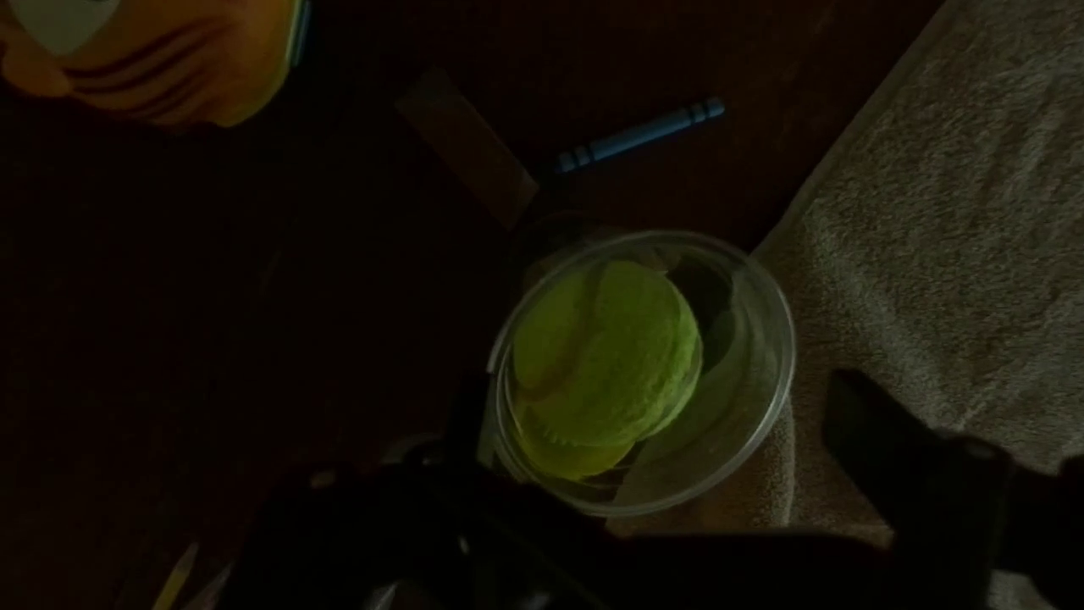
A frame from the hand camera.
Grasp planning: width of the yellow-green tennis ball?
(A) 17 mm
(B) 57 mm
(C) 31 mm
B
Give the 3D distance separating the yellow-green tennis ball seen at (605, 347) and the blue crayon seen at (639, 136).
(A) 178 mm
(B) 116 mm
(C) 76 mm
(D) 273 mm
B
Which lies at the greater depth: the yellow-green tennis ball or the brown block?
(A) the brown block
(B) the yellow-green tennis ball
A
